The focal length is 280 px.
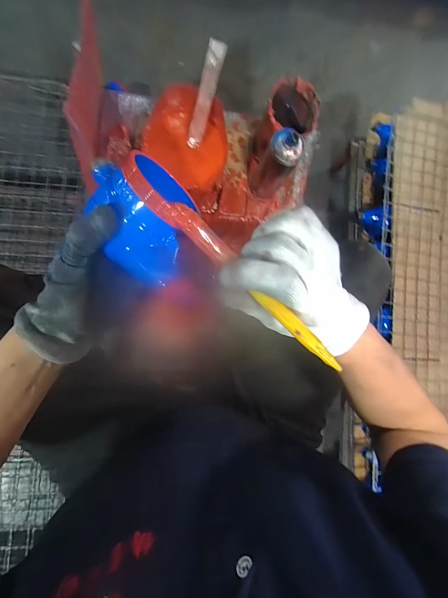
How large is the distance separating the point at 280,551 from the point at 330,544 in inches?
1.73

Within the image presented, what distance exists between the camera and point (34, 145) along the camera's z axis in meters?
0.687

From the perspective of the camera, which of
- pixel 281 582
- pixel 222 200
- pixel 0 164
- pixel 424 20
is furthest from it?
pixel 424 20

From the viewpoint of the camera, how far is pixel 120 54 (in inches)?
31.84

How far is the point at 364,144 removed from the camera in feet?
2.589

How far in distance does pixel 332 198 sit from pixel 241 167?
41.9 centimetres

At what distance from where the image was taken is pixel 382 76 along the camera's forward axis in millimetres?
972

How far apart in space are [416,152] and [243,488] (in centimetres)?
86.1

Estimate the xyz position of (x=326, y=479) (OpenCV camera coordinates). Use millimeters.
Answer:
(101, 177, 272)

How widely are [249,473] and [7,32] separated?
1226mm

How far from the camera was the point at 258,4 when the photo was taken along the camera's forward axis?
88.3 cm

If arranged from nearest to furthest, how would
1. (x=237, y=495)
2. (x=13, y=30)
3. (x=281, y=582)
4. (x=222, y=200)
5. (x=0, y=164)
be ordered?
(x=281, y=582), (x=237, y=495), (x=222, y=200), (x=0, y=164), (x=13, y=30)

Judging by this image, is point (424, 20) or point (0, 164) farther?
point (424, 20)

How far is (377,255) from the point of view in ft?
1.478

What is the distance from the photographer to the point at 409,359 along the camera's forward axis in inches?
25.78

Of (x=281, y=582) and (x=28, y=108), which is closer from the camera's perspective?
(x=281, y=582)

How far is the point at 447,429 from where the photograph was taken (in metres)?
0.307

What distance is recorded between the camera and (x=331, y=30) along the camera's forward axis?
98.2 centimetres

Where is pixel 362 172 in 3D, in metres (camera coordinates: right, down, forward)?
(0.397, -0.361, 0.791)

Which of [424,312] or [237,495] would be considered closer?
[237,495]

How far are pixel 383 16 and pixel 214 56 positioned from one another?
100.8 centimetres

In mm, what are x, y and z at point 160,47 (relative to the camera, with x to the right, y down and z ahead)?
(-193, -760, 837)

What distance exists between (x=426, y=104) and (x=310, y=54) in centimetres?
40.3
